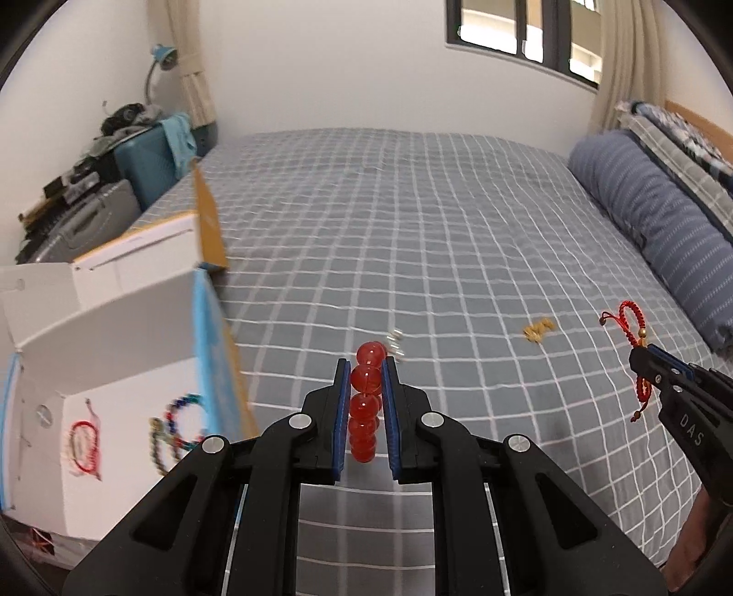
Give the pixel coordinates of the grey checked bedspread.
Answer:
(435, 229)

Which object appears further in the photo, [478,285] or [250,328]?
[478,285]

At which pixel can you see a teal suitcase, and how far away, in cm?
(146, 164), 64.9 cm

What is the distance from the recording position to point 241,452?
0.218ft

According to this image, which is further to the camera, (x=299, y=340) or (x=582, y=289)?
(x=582, y=289)

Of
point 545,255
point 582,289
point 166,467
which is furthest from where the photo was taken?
point 545,255

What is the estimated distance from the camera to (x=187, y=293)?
24.7cm

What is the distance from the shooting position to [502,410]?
0.828 ft

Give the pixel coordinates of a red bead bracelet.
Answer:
(365, 408)

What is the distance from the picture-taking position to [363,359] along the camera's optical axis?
12.6 centimetres

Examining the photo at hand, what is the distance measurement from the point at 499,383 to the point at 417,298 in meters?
0.160

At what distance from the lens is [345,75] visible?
815 mm

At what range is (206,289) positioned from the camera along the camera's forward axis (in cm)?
23.0

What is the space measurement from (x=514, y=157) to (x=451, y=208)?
509 millimetres

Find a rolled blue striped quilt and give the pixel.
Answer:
[664,229]

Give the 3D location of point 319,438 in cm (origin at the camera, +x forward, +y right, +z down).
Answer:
(7.1, -1.3, 3.8)

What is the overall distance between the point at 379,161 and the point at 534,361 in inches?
28.42

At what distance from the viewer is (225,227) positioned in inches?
21.83

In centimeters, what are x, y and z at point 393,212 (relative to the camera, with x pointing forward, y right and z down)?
(57.7, 6.1, -18.9)

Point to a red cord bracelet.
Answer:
[85, 444]

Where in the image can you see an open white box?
(123,404)

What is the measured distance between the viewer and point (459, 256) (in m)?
0.461

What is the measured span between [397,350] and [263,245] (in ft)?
1.068
